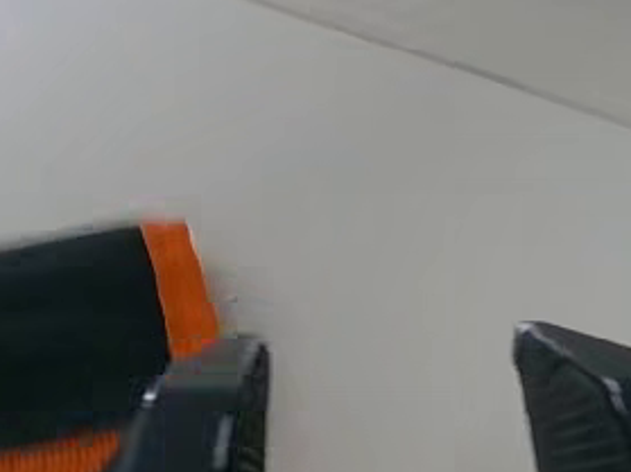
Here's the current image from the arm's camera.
Tell me how much more distant the point at (87, 303) is than the point at (537, 369). Give it in inches. Number only. Answer: 3.4
how far away is the point at (256, 409) from the point at (338, 53)
Give it in inches. Number only. Answer: 8.4
What's the depth to the point at (338, 53) in inches? Number only. Answer: 11.1
Quick sanity check: the point at (186, 319) more than 4 inches out from the camera? True or false? Answer: true
whats closer to the camera the point at (256, 409) or the point at (227, 10) Answer: point at (256, 409)
How far off is the point at (227, 10) from the point at (87, 303) in inches? Number only. Answer: 6.4
In this picture, how far from the camera is the point at (35, 317) in inches? Number only. Answer: 7.0
